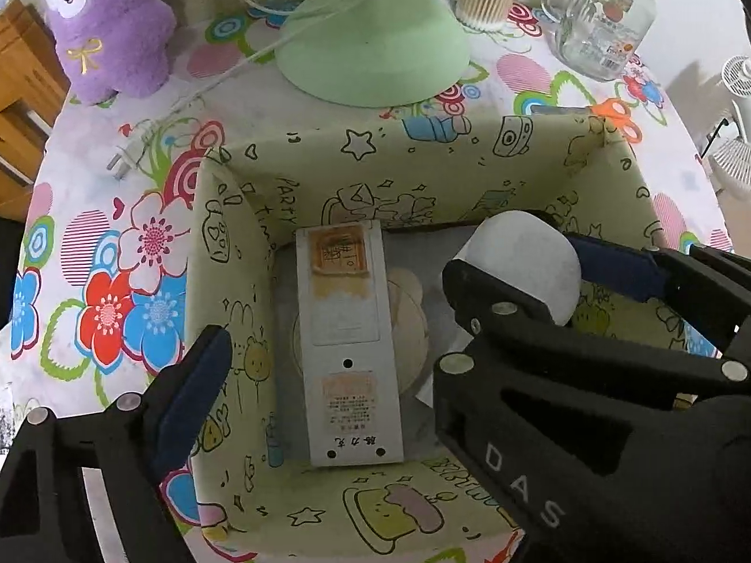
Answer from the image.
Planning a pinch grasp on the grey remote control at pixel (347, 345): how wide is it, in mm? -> 44 mm
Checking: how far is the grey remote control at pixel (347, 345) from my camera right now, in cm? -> 15.9 cm
